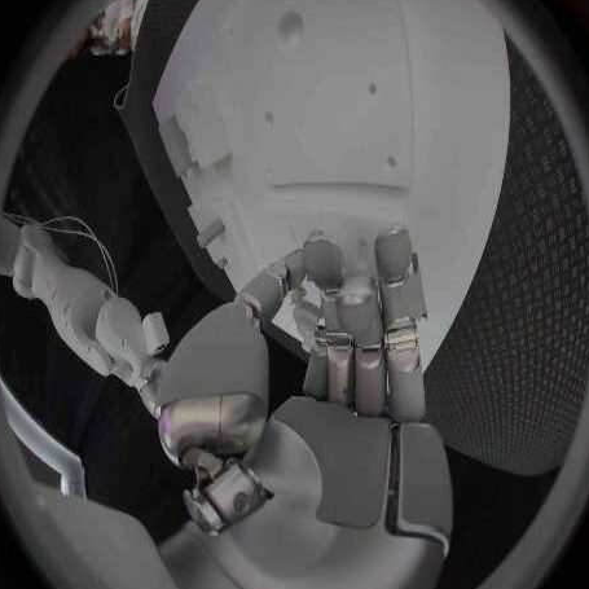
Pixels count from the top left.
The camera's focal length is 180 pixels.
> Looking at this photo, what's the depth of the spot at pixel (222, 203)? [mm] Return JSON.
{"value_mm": 193}
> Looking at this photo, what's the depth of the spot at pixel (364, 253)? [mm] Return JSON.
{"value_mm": 115}
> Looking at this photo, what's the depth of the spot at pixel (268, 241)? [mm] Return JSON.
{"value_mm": 188}
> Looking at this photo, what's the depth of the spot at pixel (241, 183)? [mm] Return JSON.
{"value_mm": 160}
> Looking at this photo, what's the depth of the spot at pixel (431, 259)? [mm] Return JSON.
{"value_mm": 93}
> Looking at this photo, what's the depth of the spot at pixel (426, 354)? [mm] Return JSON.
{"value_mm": 141}
